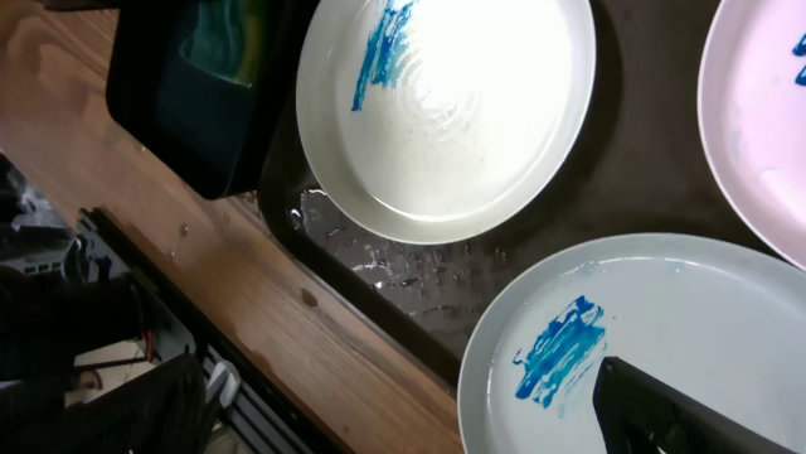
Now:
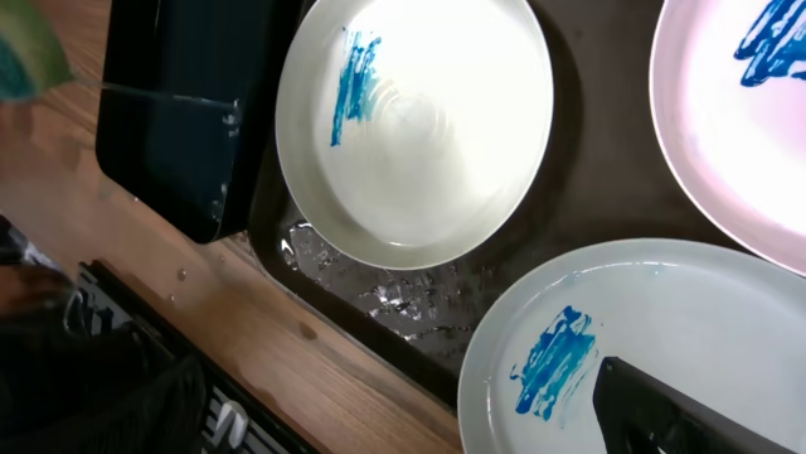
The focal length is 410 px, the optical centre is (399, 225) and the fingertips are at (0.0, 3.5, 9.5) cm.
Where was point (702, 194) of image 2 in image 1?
[738, 195]
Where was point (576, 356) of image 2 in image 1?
[583, 347]
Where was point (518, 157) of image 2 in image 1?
[546, 139]
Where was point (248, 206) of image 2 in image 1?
[260, 166]
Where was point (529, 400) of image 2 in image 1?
[530, 386]
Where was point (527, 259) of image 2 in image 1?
[543, 244]
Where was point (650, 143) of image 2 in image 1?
[690, 135]
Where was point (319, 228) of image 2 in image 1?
[331, 194]
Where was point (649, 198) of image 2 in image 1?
[680, 193]
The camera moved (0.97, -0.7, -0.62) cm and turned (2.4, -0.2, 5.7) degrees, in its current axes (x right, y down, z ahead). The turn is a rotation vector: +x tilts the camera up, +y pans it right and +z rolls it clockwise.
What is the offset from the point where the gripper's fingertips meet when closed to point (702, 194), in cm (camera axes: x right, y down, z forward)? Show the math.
Match in image 1: (738, 195)
Lens distortion: small
With the camera's turn undone = (738, 195) rotated by (-2.4, 0.2, -5.7) degrees = (735, 179)
Disparity in x = 735 − 702 = 33 px
Pixels from centre = 735 − 399 = 336 px
Depth = (focal length × move right − pixels from centre × move ahead) / disparity = (410 × 0.97 − 336 × (-0.62)) / 33 = (397.7 − (-208.32)) / 33 = 606.02 / 33 = 18.4 cm
Right of the camera ≈ 13.8 cm
Down from the camera ≈ -1.4 cm
Offset = (right, down, depth) − fingertips = (13.8, -1.4, 18.4) − (0.0, 3.5, 9.5) = (13.8, -4.9, 8.9) cm
Between the fingers? no
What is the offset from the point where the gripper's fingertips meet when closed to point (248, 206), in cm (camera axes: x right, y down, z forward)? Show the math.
Match in image 1: (260, 166)
Lens distortion: small
With the camera's turn undone = (260, 166) rotated by (-2.4, 0.2, -5.7) degrees = (258, 197)
Disparity in x = 258 − 248 = 10 px
Pixels from centre = 258 − 399 = -141 px
Depth = (focal length × move right − pixels from centre × move ahead) / disparity = (410 × 0.97 − (-141) × (-0.62)) / 10 = (397.7 − 87.42) / 10 = 310.28 / 10 = 31.0 cm
Right of the camera = (x − centre x) × depth / focal length = (248 − 399) × 31.0 / 410 = -11.4 cm
Down from the camera = (y − centre y) × depth / focal length = (206 − 225) × 31.0 / 410 = -1.4 cm
Offset = (right, down, depth) − fingertips = (-11.4, -1.4, 31.0) − (0.0, 3.5, 9.5) = (-11.4, -4.9, 21.5) cm
Between the fingers? no
